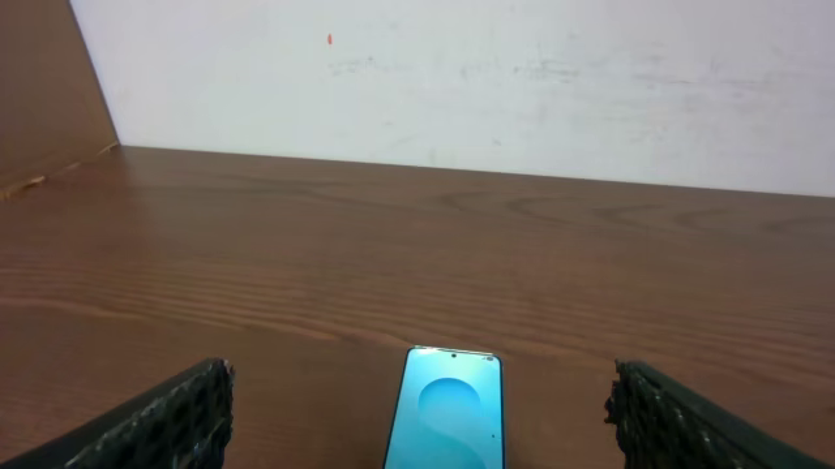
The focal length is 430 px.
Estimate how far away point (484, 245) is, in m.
0.451
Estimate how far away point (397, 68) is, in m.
0.554
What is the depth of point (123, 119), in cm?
62.8
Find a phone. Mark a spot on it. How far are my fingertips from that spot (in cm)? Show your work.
Where the fingertips would meet: at (416, 385), depth ≈ 9.5 cm
Phone: at (448, 424), depth ≈ 26.4 cm
Forward = object depth − fingertip depth = 26.4 − 9.5 = 16.9 cm
Right of the fingertips ≈ 1.8 cm
Down from the fingertips ≈ 8.4 cm
Straight-line distance = √(forward² + right² + down²) = √(16.9² + 1.8² + 8.4²) = 19.0 cm
